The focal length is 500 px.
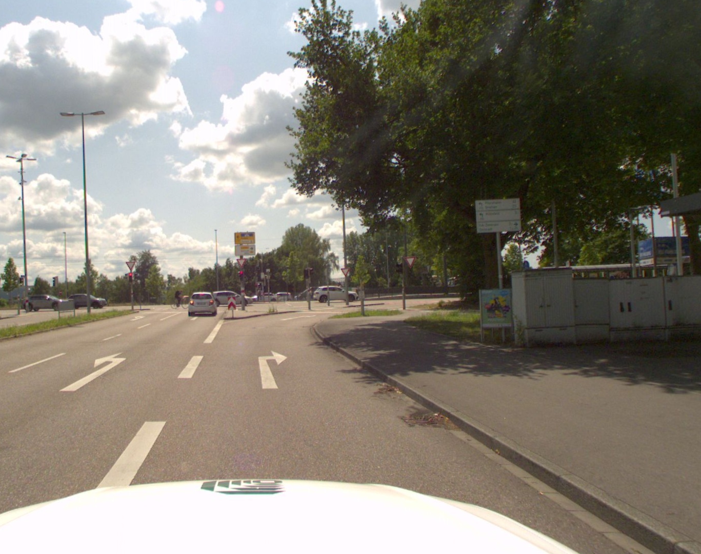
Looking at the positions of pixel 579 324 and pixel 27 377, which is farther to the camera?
pixel 579 324

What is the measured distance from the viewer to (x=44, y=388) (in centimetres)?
692

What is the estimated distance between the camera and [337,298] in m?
51.1

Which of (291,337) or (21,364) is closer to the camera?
(21,364)

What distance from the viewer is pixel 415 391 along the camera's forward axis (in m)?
7.37

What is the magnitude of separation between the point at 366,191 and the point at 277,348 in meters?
5.02

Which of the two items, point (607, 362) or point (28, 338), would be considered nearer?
point (607, 362)

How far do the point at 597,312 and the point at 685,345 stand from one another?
4.87 feet

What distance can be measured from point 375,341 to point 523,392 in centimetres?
632

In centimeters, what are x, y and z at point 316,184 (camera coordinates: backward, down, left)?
(-1764, -318, 134)

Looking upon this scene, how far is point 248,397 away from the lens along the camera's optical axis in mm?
6953

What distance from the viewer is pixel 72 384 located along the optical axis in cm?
730

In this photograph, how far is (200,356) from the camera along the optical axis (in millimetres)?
10984

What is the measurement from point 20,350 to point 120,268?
28105mm

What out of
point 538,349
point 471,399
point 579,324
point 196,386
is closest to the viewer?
point 471,399

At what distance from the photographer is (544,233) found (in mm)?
39608

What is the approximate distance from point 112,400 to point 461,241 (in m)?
32.0

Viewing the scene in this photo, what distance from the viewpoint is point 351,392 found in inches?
298

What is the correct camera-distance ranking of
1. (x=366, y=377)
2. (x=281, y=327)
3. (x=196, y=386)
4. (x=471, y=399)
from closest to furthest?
1. (x=471, y=399)
2. (x=196, y=386)
3. (x=366, y=377)
4. (x=281, y=327)

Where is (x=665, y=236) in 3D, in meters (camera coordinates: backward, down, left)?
(-46.26, -3.07, -23.77)

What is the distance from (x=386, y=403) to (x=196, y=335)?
1134cm

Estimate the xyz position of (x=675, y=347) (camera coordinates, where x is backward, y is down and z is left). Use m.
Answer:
(-11.10, 1.35, -5.89)

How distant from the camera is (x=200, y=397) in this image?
671 centimetres
